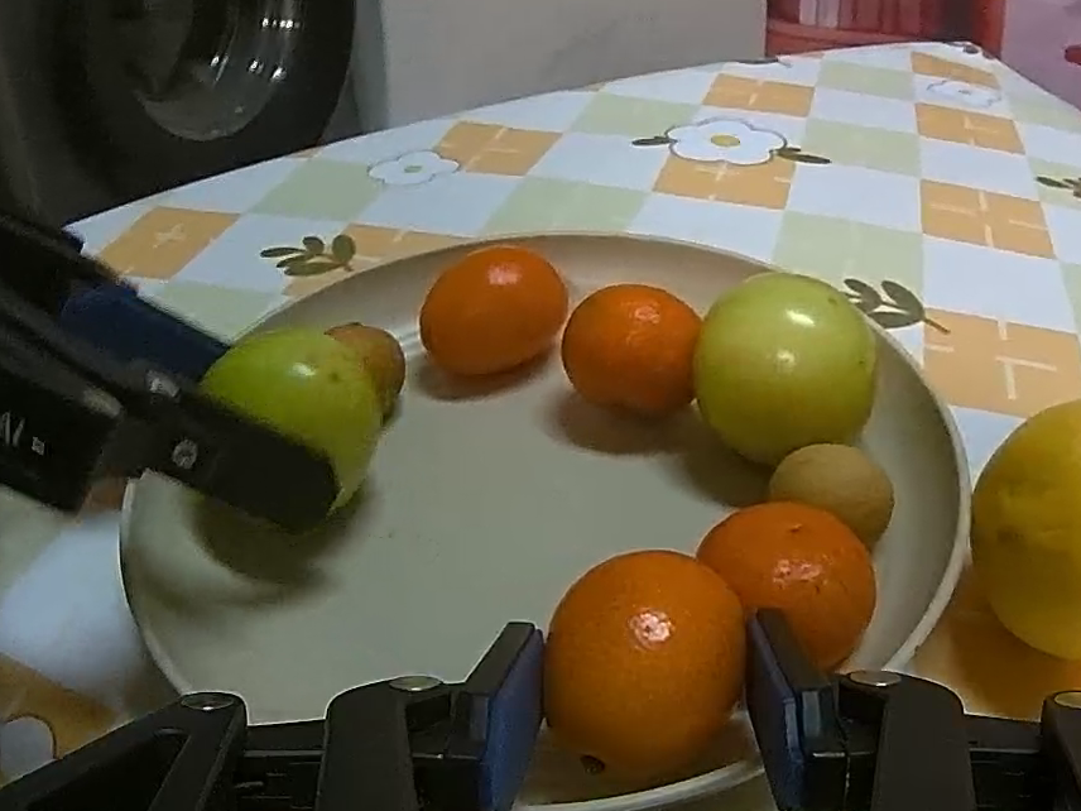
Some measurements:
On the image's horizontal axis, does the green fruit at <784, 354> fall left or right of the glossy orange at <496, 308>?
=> Right.
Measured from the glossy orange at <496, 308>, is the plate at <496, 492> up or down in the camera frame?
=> Down.
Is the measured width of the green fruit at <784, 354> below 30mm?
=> Nope.
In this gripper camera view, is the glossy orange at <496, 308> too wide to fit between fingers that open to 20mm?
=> Yep.
